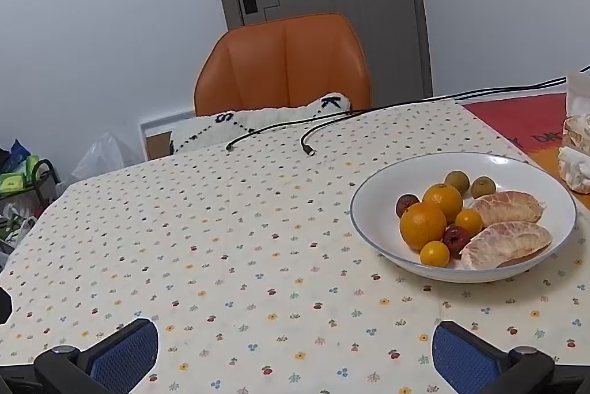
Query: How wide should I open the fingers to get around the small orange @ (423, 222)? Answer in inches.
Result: 1.6 in.
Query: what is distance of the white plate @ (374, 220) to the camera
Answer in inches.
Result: 15.7 in.
